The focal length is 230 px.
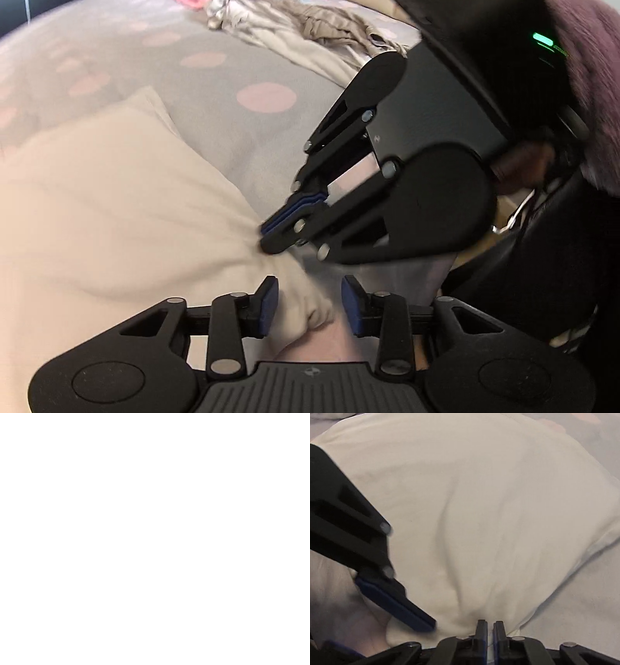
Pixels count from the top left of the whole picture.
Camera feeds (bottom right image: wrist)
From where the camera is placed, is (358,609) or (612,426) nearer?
(358,609)

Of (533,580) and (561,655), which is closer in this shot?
(561,655)

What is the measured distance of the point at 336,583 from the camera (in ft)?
0.579

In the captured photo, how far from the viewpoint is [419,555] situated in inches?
6.95

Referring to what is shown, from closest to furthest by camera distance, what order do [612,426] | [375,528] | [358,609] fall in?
[375,528] < [358,609] < [612,426]

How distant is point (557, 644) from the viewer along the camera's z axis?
143mm

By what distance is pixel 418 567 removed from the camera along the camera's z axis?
0.567ft

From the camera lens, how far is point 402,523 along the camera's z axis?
186 millimetres

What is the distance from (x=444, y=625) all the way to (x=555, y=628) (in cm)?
7.8

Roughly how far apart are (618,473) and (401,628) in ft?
1.004

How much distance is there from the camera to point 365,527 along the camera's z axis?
0.409 feet

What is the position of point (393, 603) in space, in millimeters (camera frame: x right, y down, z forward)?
(-40, 34, 123)

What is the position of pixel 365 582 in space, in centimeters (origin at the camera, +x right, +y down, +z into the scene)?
(-5.1, 2.0, 11.2)

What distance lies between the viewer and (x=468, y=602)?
13.9cm

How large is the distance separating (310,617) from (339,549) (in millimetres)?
111

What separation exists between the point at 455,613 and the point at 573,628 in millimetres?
86

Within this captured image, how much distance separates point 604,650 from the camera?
136mm

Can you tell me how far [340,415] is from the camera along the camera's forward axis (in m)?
0.429

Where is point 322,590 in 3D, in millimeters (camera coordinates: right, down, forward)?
(-123, 38, 175)

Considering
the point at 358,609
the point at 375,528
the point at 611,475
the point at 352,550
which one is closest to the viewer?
the point at 352,550

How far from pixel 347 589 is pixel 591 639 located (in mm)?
192

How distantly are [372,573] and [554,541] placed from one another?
5.15 inches

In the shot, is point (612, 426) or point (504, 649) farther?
point (612, 426)
